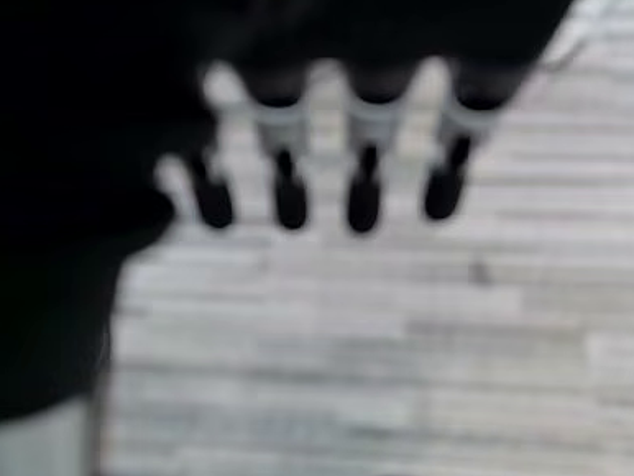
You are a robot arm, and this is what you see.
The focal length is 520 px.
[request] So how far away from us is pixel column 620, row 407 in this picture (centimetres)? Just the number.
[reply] 55.0
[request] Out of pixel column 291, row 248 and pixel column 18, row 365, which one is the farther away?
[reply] pixel column 291, row 248
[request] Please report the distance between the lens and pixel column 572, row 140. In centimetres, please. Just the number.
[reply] 75.7
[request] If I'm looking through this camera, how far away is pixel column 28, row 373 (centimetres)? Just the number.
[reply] 13.8
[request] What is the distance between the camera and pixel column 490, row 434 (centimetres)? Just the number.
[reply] 54.8
